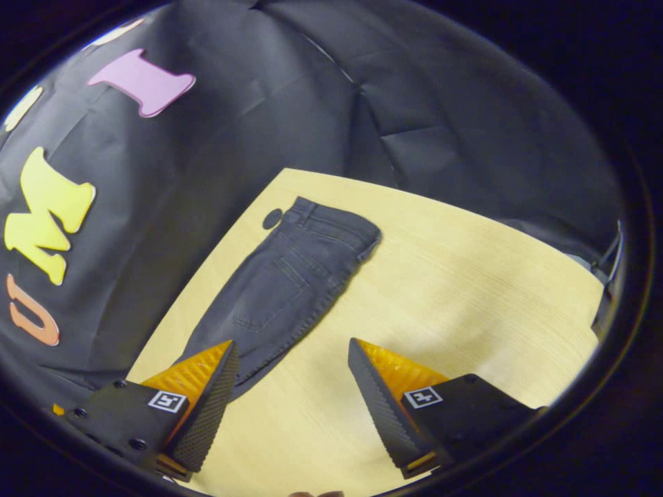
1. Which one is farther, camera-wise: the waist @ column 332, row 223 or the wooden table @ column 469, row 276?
The farther one is the waist.
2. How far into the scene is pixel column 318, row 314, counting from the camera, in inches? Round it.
Roughly 9 in.
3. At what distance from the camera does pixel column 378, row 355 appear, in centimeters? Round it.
Roughly 12 cm from the viewpoint.
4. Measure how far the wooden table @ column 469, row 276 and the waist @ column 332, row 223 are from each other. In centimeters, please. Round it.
Looks like 18 cm.
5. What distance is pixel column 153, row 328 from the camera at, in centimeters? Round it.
48 cm.
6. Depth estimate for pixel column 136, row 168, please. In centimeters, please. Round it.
Depth: 32 cm.
